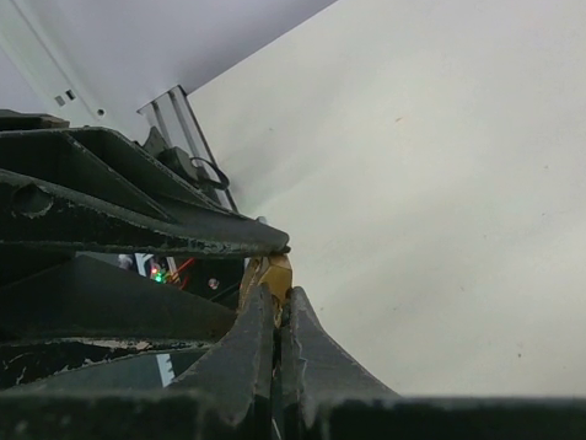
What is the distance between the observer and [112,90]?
0.788m

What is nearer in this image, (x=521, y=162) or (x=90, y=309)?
(x=90, y=309)

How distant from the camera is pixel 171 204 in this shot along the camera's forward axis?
17.9 cm

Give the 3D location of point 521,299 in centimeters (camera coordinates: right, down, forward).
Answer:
(17.7, 6.2, 41.2)

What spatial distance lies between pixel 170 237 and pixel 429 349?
1.035ft

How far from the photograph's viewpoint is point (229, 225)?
0.571 ft

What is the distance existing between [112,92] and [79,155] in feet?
2.226

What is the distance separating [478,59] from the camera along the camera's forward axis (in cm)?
58.8

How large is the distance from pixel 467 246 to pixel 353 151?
0.585 ft

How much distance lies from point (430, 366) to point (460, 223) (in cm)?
13.6

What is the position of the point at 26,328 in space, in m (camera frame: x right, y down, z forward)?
(-0.075, 0.031, 0.147)

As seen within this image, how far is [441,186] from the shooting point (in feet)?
1.663

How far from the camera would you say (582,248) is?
0.417 meters

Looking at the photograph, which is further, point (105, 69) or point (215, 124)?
point (105, 69)

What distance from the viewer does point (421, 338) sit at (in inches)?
16.73

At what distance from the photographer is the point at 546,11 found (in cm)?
59.1

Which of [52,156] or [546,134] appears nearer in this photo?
[52,156]

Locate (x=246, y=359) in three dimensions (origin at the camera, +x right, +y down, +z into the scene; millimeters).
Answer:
(-8, 24, 91)

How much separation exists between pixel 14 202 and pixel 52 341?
4.3 cm

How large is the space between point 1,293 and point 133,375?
379 mm

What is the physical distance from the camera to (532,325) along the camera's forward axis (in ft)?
1.303

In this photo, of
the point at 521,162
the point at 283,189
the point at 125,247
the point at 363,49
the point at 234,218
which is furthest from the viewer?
the point at 363,49

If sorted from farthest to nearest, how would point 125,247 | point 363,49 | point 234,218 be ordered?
1. point 363,49
2. point 234,218
3. point 125,247
